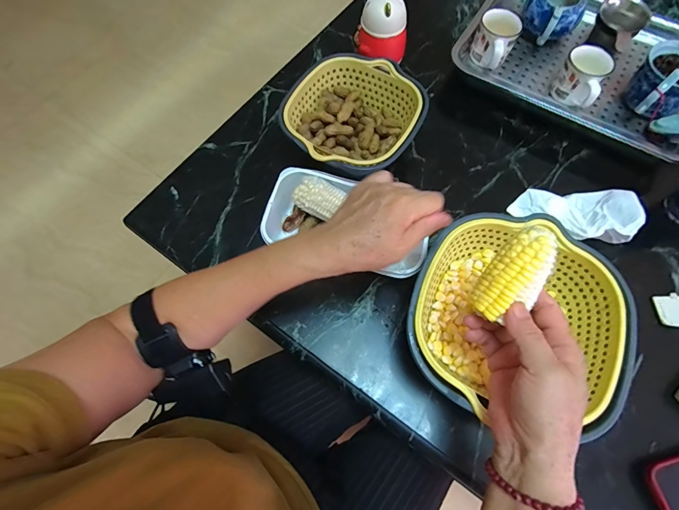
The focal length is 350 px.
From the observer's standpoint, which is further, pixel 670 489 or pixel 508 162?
pixel 508 162

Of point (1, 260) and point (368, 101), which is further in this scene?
point (1, 260)

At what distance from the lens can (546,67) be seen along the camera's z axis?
1.715 ft

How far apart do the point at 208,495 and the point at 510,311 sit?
0.244 meters

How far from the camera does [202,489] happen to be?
22.3cm

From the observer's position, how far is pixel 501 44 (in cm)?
47.7

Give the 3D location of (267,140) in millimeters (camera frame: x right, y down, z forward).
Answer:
(-103, -164, 502)

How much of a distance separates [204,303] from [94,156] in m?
1.095

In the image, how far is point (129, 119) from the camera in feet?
4.028

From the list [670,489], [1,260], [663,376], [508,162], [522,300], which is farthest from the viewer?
[1,260]

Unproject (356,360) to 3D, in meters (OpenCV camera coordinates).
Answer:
(0.019, 0.119, 0.395)

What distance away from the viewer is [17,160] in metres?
1.078

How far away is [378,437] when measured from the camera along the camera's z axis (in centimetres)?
46.5

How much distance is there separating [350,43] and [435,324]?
20.14 inches

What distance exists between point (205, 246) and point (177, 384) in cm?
17.8

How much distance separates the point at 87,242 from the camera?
1043 mm

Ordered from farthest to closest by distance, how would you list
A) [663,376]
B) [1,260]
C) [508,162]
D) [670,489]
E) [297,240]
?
[1,260], [508,162], [663,376], [670,489], [297,240]

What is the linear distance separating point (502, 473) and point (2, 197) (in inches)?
58.98

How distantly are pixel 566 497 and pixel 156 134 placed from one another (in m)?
1.303

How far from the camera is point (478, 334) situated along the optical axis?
0.992 ft

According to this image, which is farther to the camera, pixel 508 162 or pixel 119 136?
pixel 119 136

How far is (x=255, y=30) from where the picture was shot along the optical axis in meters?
1.273

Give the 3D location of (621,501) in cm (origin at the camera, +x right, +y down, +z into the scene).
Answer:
(28.0, 24.4, 34.6)
